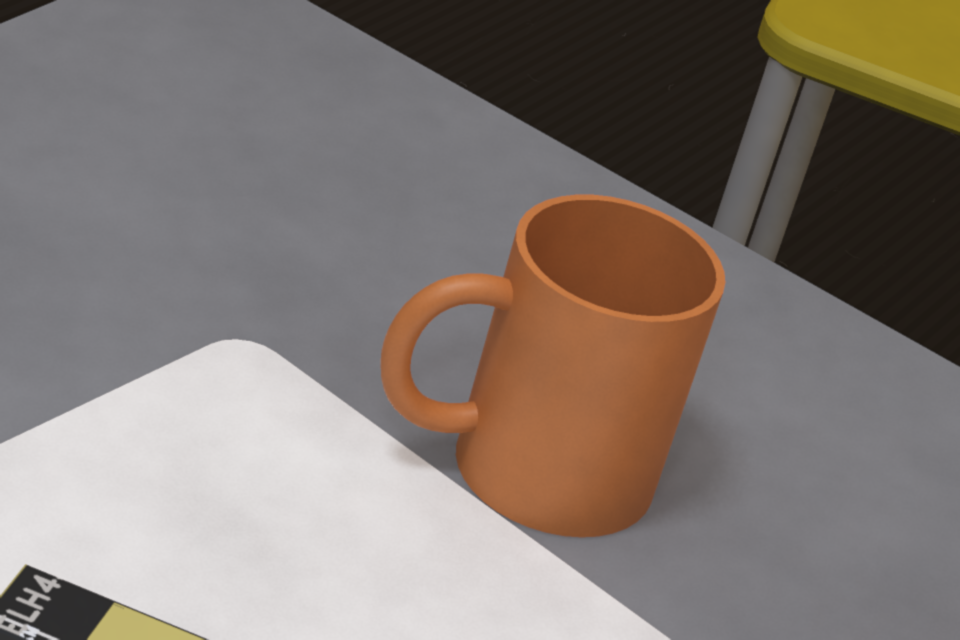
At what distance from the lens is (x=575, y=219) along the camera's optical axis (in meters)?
0.871

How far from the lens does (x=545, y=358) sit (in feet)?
2.731

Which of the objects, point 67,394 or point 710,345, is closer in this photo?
point 67,394

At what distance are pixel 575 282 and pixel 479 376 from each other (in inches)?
1.96

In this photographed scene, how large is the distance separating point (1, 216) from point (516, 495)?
0.223 m

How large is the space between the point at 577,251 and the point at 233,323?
12.9 cm

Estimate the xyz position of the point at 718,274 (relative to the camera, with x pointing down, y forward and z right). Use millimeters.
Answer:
(-15, 848, 77)

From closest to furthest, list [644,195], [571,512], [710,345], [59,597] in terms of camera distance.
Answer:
[59,597] → [571,512] → [710,345] → [644,195]

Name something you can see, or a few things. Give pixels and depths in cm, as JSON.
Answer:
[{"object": "mug", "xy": [571, 362], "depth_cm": 82.8}]

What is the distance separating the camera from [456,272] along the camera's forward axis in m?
0.980

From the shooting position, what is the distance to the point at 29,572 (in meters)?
0.685

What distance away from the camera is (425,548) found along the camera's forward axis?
846 mm

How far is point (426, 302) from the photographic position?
0.833 metres

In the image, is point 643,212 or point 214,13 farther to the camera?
point 214,13

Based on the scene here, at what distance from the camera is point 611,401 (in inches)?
32.87

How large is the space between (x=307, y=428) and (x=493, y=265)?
0.136 metres

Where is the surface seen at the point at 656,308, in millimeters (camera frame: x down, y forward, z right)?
(-4, 884, 60)

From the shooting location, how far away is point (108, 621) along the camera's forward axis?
2.220 ft
